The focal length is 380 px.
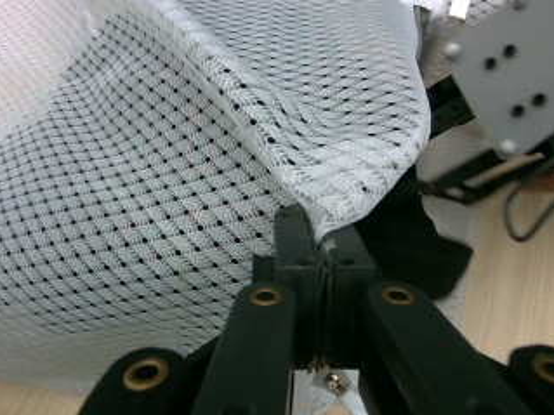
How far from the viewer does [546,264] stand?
264mm

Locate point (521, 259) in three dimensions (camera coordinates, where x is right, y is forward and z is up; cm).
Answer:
(17.3, 26.4, -3.7)

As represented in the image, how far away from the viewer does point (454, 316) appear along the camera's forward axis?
24.3cm

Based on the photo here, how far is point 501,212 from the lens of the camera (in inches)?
10.90

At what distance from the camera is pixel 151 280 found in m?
0.134

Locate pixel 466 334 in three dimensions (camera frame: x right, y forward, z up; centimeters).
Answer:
(12.1, 23.9, -8.1)

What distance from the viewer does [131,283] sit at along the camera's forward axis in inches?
5.44

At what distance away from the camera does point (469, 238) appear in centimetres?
26.6

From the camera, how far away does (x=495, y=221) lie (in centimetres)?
27.4

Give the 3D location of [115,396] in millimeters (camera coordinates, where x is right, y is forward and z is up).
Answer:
(-23, 54, -27)

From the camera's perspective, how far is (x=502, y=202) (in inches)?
11.06

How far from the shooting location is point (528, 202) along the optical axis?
0.925ft
